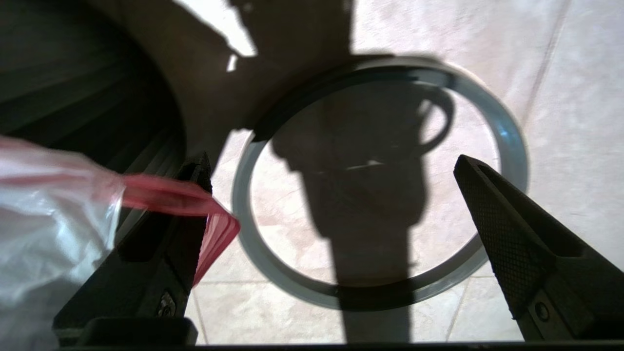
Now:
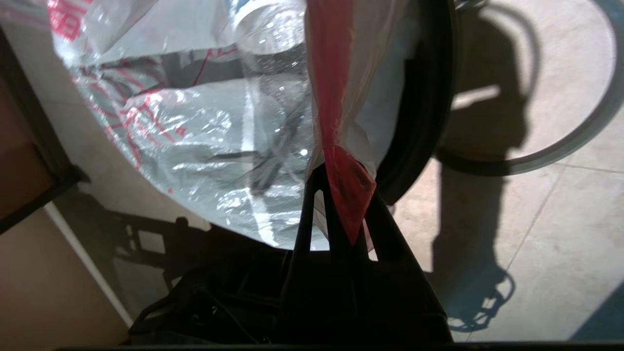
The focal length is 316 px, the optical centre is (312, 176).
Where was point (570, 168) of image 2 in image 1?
[475, 279]
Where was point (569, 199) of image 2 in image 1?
[481, 310]
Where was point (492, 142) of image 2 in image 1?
[378, 264]
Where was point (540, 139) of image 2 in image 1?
[435, 254]
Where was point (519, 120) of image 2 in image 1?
[405, 237]
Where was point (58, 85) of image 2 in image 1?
out of view
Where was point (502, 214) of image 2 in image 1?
[410, 336]
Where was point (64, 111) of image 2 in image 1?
out of view
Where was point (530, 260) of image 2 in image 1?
out of view
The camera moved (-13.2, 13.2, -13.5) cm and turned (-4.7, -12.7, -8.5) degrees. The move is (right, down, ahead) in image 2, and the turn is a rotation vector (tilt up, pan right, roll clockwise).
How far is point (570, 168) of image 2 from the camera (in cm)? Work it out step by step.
In image 1: (475, 279)
Lens distortion: small
With the camera's turn undone = (475, 279) rotated by (4.7, 12.7, 8.5) degrees = (551, 295)
Parallax in y = 295 - 168 = 127 px
Pixels from centre = 295 - 176 = 119 px
Depth = (focal length · move down - pixels from centre · move ahead) / parallax = (316 · 13.2 - 119 · (-13.5)) / 127 = (4171.2 - (-1606.5)) / 127 = 5777.7 / 127 = 45.5 cm
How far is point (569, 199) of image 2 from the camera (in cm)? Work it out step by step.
In image 1: (481, 310)
Lens distortion: small
With the camera's turn undone = (481, 310) rotated by (4.7, 12.7, 8.5) degrees = (552, 329)
Parallax in y = 329 - 199 = 130 px
Pixels from centre = 329 - 176 = 153 px
Depth = (focal length · move down - pixels from centre · move ahead) / parallax = (316 · 13.2 - 153 · (-13.5)) / 130 = (4171.2 - (-2065.5)) / 130 = 6236.7 / 130 = 48.0 cm
